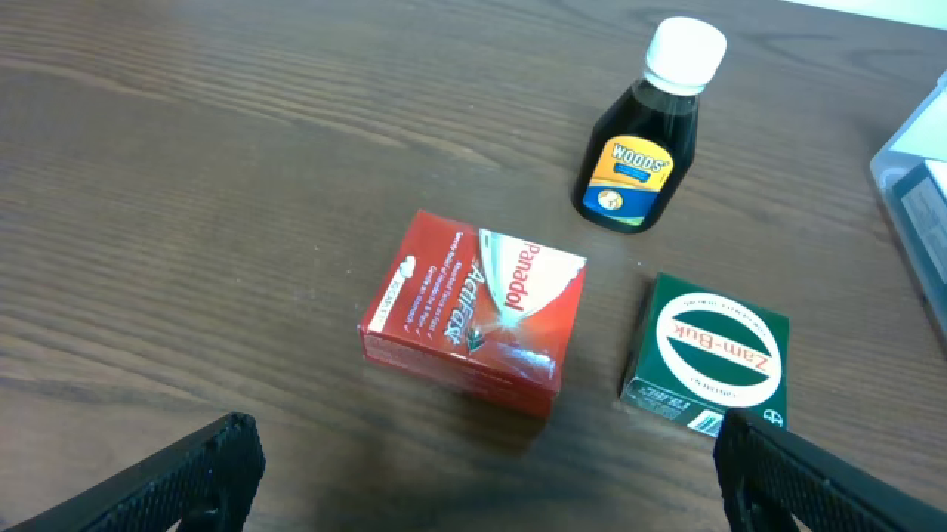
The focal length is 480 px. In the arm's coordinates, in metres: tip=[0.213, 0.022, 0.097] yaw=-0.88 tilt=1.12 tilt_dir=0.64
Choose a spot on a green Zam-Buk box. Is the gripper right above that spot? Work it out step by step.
Green Zam-Buk box: at (708, 367)
Where the gripper would land: (442, 531)
Gap right in the image ≈ 0.111 m
Gap up in the image ≈ 0.062 m
Image right, in the arm's axes = (cos(yaw), sin(yaw)) = (cos(-0.88), sin(-0.88)) = (0.637, -0.771)
Image up, in the arm's axes = (-sin(yaw), cos(yaw)) = (0.771, 0.637)
Move = gap right × image right + gap up × image up = 0.111 × (0.637, -0.771) + 0.062 × (0.771, 0.637) = (0.119, -0.046) m
New position = tip + move = (0.213, 0.022) + (0.119, -0.046) = (0.332, -0.024) m
Distance to move = √(0.119² + (-0.046)²) = 0.128 m
Lined up (within 0.02 m)? 0.128 ≥ 0.02, so no
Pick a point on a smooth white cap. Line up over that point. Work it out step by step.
Smooth white cap: at (688, 43)
Where the gripper would land: (442, 531)
Gap right in the image ≈ 0.089 m
Gap up in the image ≈ 0.169 m
Image right, in the arm's axes = (cos(yaw), sin(yaw)) = (cos(-0.88), sin(-0.88)) = (0.637, -0.771)
Image up, in the arm's axes = (-sin(yaw), cos(yaw)) = (0.771, 0.637)
Move = gap right × image right + gap up × image up = 0.089 × (0.637, -0.771) + 0.169 × (0.771, 0.637) = (0.187, 0.039) m
New position = tip + move = (0.213, 0.022) + (0.187, 0.039) = (0.400, 0.061) m
Distance to move = √(0.187² + 0.039²) = 0.191 m
Already lined up (within 0.02 m)? 0.191 ≥ 0.02, so no
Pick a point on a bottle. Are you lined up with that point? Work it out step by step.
Bottle: at (639, 154)
Where the gripper would land: (442, 531)
Gap right in the image ≈ 0.086 m
Gap up in the image ≈ 0.159 m
Image right, in the arm's axes = (cos(yaw), sin(yaw)) = (cos(-0.88), sin(-0.88)) = (0.637, -0.771)
Image up, in the arm's axes = (-sin(yaw), cos(yaw)) = (0.771, 0.637)
Move = gap right × image right + gap up × image up = 0.086 × (0.637, -0.771) + 0.159 × (0.771, 0.637) = (0.177, 0.035) m
New position = tip + move = (0.213, 0.022) + (0.177, 0.035) = (0.390, 0.057) m
Distance to move = √(0.177² + 0.035²) = 0.180 m
Lined up (within 0.02 m)? 0.180 ≥ 0.02, so no
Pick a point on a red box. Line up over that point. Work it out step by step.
Red box: at (468, 319)
Where the gripper would land: (442, 531)
Gap right in the image ≈ 0.006 m
Gap up in the image ≈ 0.076 m
Image right, in the arm's axes = (cos(yaw), sin(yaw)) = (cos(-0.88), sin(-0.88)) = (0.637, -0.771)
Image up, in the arm's axes = (-sin(yaw), cos(yaw)) = (0.771, 0.637)
Move = gap right × image right + gap up × image up = 0.006 × (0.637, -0.771) + 0.076 × (0.771, 0.637) = (0.062, 0.044) m
New position = tip + move = (0.213, 0.022) + (0.062, 0.044) = (0.275, 0.066) m
Distance to move = √(0.062² + 0.044²) = 0.076 m
Already lined up (within 0.02 m)? 0.076 ≥ 0.02, so no
